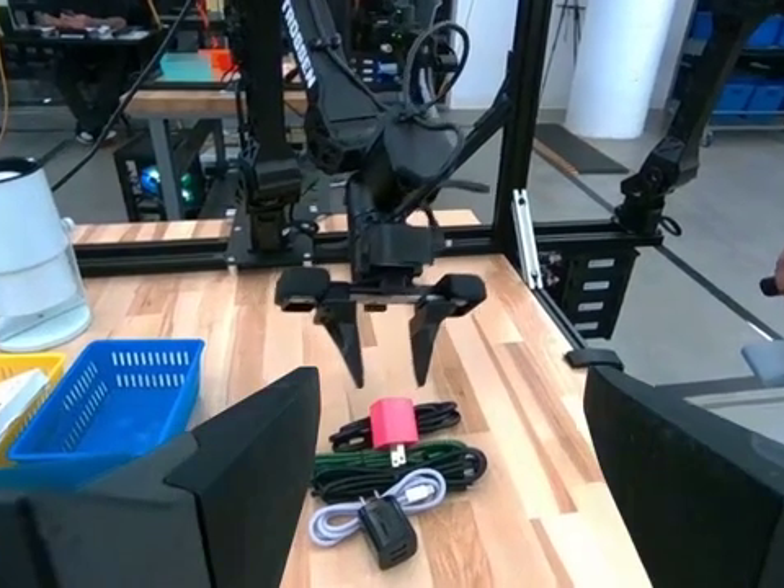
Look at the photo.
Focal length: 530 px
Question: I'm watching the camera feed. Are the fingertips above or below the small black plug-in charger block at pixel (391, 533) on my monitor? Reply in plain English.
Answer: In the image, the fingertips are above the small black plug-in charger block at pixel (391, 533).

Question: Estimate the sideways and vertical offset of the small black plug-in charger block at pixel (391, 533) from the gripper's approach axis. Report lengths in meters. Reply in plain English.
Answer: The alignment correction needed for the small black plug-in charger block at pixel (391, 533) in the tool frame is 0.025 meters left and 0.236 meters down.

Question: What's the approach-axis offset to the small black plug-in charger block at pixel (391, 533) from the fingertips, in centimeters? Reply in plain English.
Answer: For the fingertips to be even with the small black plug-in charger block at pixel (391, 533), the arm must advance 20.6 centimeters.

